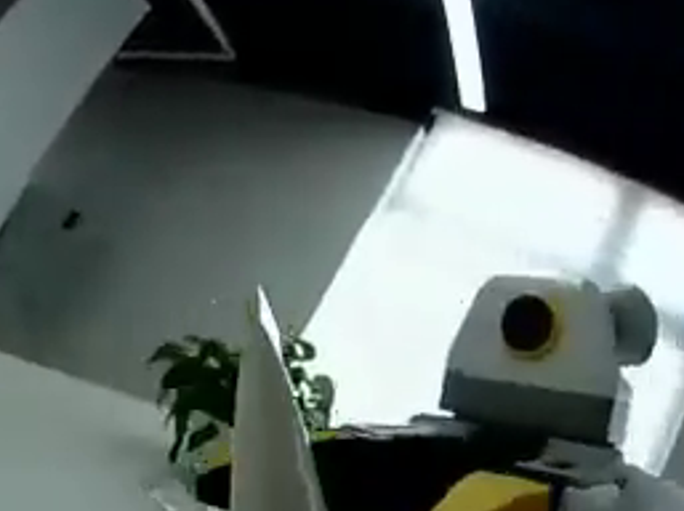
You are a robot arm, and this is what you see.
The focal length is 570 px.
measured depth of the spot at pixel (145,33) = 3.956 metres
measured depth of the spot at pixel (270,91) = 3.497 metres
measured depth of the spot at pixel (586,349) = 0.202 metres
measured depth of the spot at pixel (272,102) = 3.446 metres
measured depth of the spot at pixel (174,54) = 3.776 metres
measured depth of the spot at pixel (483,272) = 2.723 metres
